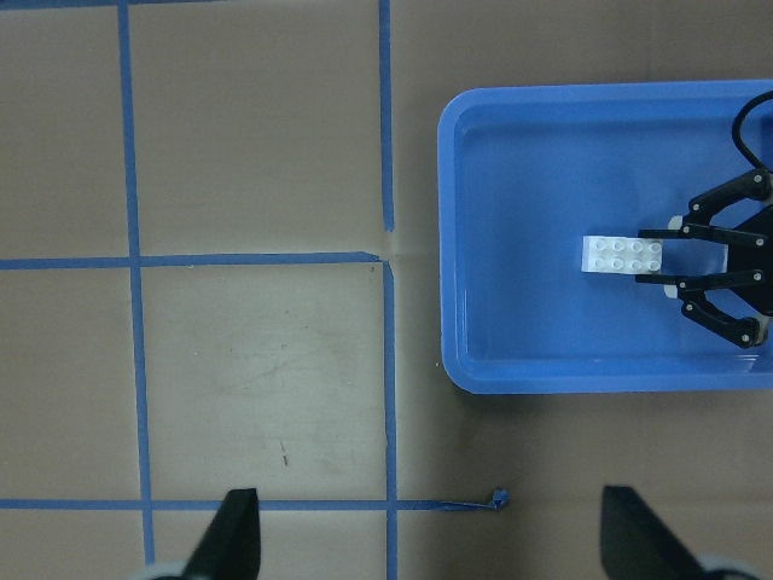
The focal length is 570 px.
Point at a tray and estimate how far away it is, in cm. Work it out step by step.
Position in the image: (546, 168)
Endpoints: (604, 84), (611, 390)
Span in the image = sqrt((611 - 604)^2 + (390 - 84)^2) = 306 px
Real span: about 24.5 cm
Distance = focal length * real span / span in the image = 570 * 24.5 / 306 = 45.6 cm
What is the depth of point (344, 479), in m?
0.517
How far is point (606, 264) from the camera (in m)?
0.481
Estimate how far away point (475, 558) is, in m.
0.515
